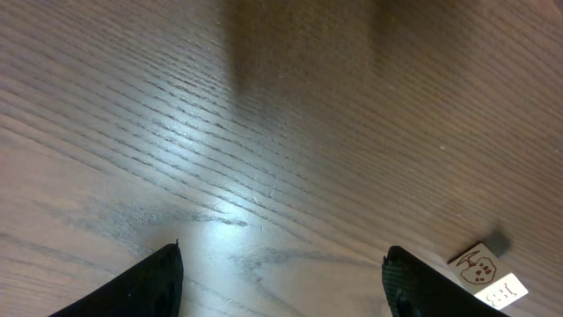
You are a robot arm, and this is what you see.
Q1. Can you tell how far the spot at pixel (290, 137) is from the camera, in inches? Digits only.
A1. 6.5

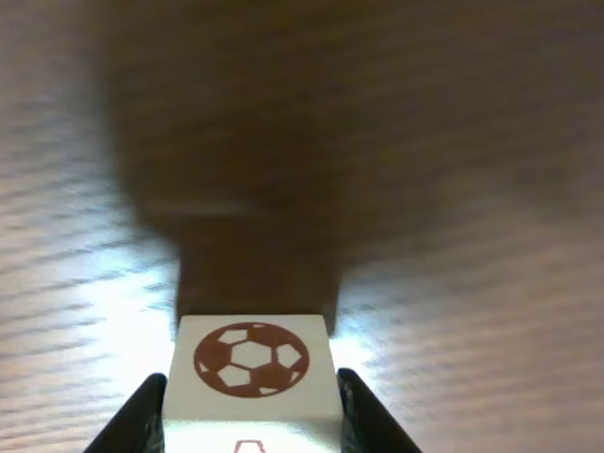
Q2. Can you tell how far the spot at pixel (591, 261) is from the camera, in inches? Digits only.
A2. 4.1

